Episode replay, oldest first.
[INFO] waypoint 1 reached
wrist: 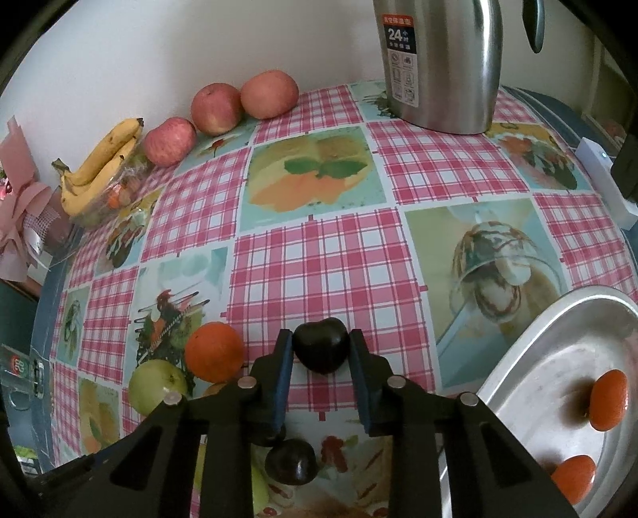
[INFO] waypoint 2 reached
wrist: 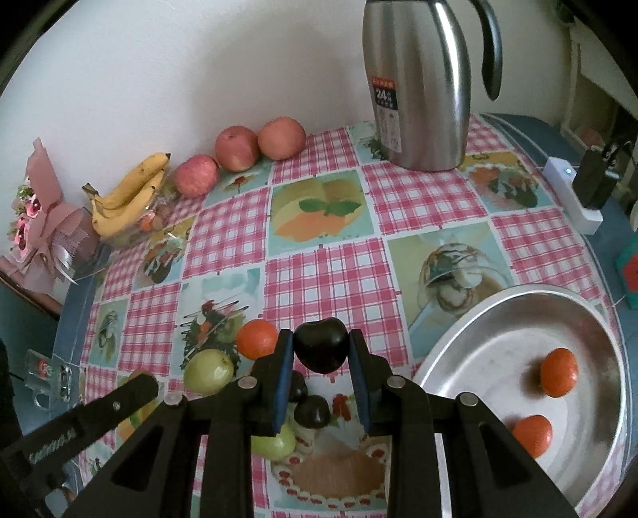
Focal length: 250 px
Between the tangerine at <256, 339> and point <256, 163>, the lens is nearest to the tangerine at <256, 339>.
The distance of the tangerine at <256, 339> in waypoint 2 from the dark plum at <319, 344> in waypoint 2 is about 9.1 cm.
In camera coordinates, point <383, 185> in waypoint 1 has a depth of 16.9 cm.
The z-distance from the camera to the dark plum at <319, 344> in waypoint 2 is 11.0 cm.
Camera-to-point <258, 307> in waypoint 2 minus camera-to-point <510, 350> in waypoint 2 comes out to 8.4 cm.
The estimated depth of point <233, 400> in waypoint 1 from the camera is 6.7 cm.
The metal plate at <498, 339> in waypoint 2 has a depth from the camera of 15.2 cm.
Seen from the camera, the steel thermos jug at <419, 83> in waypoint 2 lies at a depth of 17.4 cm.
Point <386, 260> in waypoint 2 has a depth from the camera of 21.8 cm.
